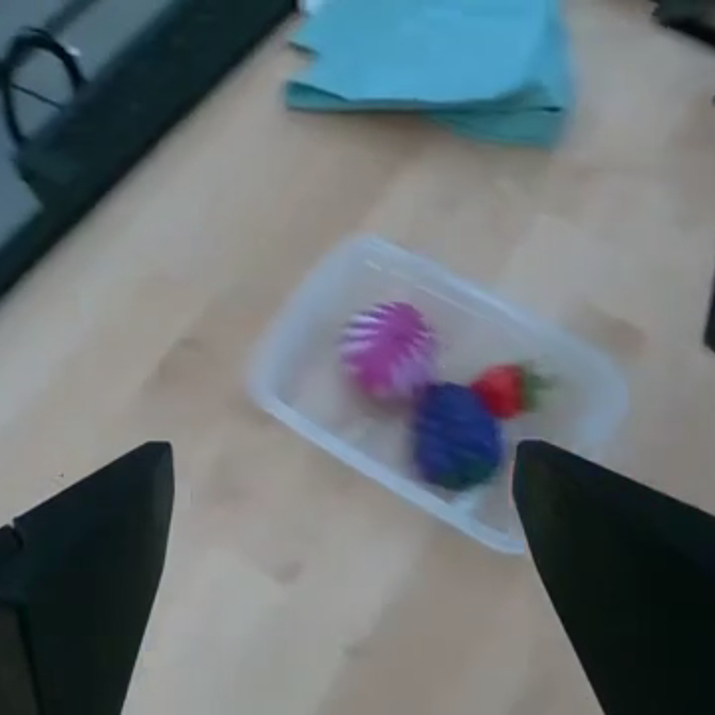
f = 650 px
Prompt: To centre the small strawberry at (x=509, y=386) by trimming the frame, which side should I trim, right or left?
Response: left

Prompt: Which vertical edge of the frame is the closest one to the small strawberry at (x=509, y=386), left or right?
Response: right

